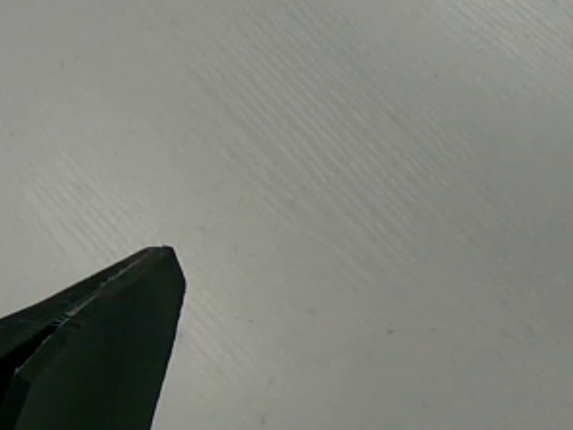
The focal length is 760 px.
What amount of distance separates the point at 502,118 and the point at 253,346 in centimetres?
14.4

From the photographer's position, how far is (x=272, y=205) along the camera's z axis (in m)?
0.34

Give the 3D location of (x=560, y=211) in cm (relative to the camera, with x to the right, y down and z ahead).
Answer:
(11.0, -0.1, 29.6)

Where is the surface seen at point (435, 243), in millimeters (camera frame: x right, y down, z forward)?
(62, 12, 313)

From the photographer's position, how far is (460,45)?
1.027 ft

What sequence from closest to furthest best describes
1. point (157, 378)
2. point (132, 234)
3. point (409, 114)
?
point (157, 378) → point (409, 114) → point (132, 234)

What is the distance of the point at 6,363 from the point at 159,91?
27.7cm

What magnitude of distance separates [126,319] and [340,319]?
0.672 feet

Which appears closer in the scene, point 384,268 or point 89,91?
point 384,268

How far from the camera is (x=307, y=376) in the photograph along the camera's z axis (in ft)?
1.08

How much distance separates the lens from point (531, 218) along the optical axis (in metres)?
0.30

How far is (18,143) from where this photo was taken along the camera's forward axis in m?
0.39

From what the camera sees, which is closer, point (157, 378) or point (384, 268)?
point (157, 378)

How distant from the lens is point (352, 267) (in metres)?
0.33

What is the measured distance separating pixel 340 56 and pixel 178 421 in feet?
0.57

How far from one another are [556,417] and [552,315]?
0.04m

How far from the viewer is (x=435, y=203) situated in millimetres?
314

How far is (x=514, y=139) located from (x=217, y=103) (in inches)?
5.30

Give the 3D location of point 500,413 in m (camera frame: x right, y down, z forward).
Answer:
(0.086, 0.080, 0.301)

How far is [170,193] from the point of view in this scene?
1.170 feet

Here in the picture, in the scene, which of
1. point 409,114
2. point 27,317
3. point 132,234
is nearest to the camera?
point 27,317

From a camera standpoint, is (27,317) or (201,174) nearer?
(27,317)

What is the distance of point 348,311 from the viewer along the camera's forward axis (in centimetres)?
32.5
